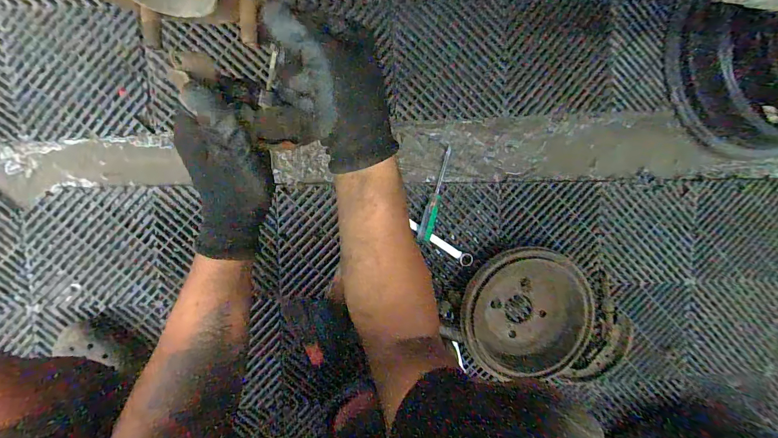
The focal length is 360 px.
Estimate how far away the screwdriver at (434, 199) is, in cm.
66.1
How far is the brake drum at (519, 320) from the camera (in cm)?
65.1
